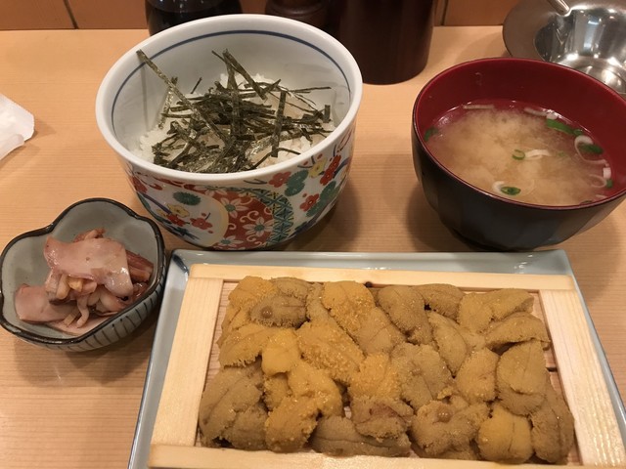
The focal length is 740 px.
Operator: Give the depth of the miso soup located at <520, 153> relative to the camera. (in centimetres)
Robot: 38.1 centimetres
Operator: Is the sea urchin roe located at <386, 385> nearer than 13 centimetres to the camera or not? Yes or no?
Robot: No
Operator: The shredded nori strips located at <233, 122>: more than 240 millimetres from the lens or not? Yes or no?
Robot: Yes
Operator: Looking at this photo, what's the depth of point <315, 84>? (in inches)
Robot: 15.4 inches
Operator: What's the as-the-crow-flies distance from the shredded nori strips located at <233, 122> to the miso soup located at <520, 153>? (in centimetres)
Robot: 14.9 centimetres
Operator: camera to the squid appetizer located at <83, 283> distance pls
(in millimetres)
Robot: 341 millimetres
